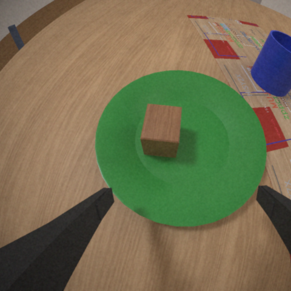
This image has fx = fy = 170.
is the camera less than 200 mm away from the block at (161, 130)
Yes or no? Yes.
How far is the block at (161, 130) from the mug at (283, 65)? 207 mm.
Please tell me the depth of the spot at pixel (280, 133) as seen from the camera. 188 mm.
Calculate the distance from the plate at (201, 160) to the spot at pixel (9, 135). 301 mm.
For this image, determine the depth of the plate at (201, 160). 180 mm.
